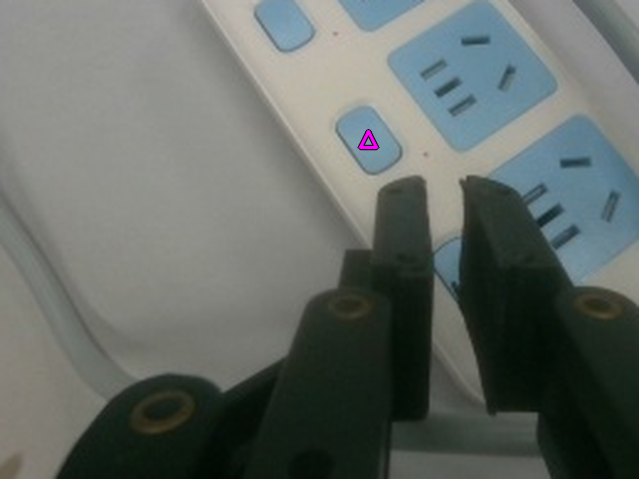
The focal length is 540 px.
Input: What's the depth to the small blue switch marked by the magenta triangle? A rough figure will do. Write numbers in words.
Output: Fourteen centimetres
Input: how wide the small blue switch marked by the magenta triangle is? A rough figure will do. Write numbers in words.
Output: One centimetre
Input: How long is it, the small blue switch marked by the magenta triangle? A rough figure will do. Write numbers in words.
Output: Two centimetres
